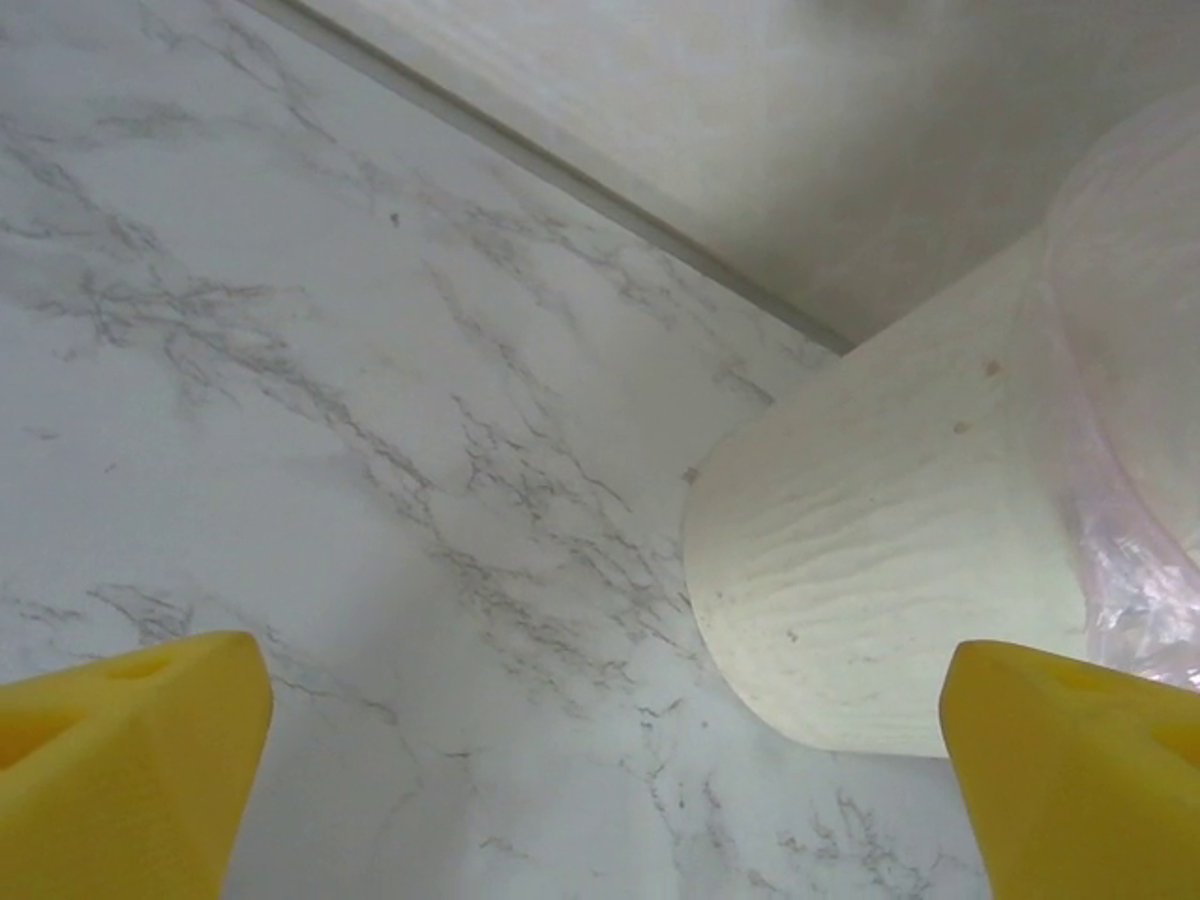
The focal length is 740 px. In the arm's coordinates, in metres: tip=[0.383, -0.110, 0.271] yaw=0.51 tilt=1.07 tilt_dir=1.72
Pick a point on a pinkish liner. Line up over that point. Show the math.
Pinkish liner: pixel (1118, 471)
Spot straight below the gripper: (258, 750)
Gap right in the image ≈ 0.192 m
Gap up in the image ≈ 0.078 m
Image right, in the arm's axes = (cos(yaw), sin(yaw)) = (cos(0.51), sin(0.51)) = (0.873, 0.488)
Image up, in the arm's axes = (-sin(yaw), cos(yaw)) = (-0.488, 0.873)
Move = gap right * image right + gap up * image up = 0.192 * (0.873, 0.488) + 0.078 * (-0.488, 0.873) = (0.130, 0.162) m
New position = tip + move = (0.383, -0.110) + (0.130, 0.162) = (0.513, 0.052) m
Distance to move = sqrt(0.130^2 + 0.162^2) = 0.208 m
Lined up already (within 0.02 m)? 0.208 >= 0.02, so no
